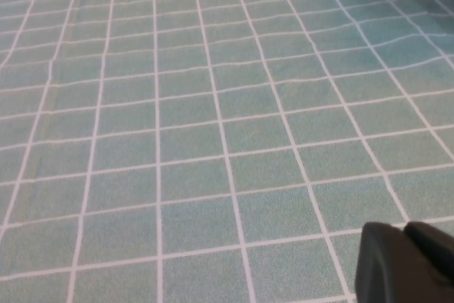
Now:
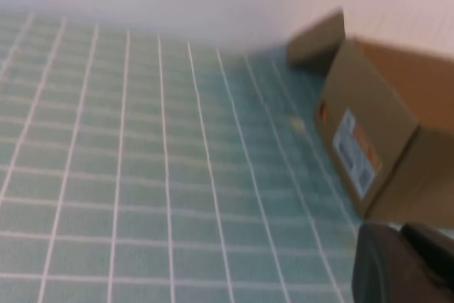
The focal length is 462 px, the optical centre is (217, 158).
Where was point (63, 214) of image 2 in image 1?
[162, 107]
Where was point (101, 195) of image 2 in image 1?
[196, 84]
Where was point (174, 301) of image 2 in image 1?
[301, 160]
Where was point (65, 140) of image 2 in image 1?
[148, 45]
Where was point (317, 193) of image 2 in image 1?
[444, 29]
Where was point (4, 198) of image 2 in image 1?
[101, 105]
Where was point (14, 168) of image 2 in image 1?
[104, 79]
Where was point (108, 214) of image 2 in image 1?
[208, 98]
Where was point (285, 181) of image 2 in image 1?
[400, 27]
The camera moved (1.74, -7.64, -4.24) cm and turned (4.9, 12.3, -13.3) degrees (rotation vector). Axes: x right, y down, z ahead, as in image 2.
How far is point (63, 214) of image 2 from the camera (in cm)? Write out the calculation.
Match in image 1: (162, 107)
Lens distortion: small
With the camera's turn undone = (162, 107) rotated by (-4.9, -12.3, 13.3) degrees = (68, 122)
Parallax in y = 122 - 214 = -92 px
Pixels from centre = 122 - 158 = -36 px
Depth = (focal length * move down - pixels from centre * move ahead) / parallax = (462 * (-7.64) - (-36) * (-4.24)) / (-92) = (-3529.68 - 152.64) / (-92) = -3682.32 / (-92) = 40.0 cm
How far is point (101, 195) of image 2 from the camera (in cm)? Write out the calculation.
Match in image 1: (196, 84)
Lens distortion: small
With the camera's turn undone = (196, 84) rotated by (-4.9, -12.3, 13.3) degrees = (109, 108)
Parallax in y = 108 - 195 = -87 px
Pixels from centre = 108 - 158 = -50 px
Depth = (focal length * move down - pixels from centre * move ahead) / parallax = (462 * (-7.64) - (-50) * (-4.24)) / (-87) = (-3529.68 - 212) / (-87) = -3741.68 / (-87) = 43.0 cm
